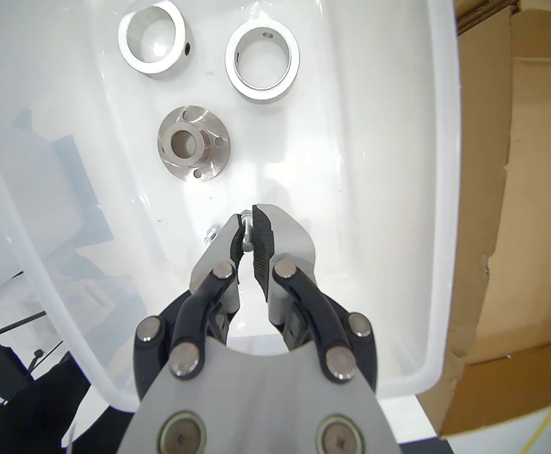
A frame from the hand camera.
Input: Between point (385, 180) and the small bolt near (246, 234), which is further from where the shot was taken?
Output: point (385, 180)
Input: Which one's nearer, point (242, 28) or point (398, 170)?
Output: point (242, 28)
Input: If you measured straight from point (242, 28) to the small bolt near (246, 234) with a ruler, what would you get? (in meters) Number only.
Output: 0.134
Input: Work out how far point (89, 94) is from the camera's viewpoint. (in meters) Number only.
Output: 0.157
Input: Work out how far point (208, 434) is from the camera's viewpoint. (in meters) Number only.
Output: 0.044
